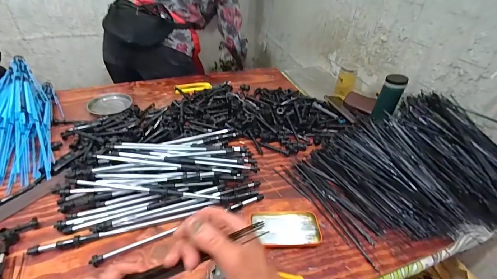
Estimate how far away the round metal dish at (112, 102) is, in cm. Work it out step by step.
Edges: (86, 109), (132, 98)
True size ≈ 15.6 cm
Size in pixels = sqrt((132 - 86)^2 + (109 - 98)^2) = 47 px
Focal length ≈ 260 px
Distance = focal length * true size / size in pixels = 260 * 15.6 / 47 = 86.3 cm
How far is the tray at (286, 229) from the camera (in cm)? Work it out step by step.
Edges: (250, 223), (318, 223)
True size ≈ 14.4 cm
Size in pixels = 318 - 250 = 68 px
Distance = focal length * true size / size in pixels = 260 * 14.4 / 68 = 55.1 cm
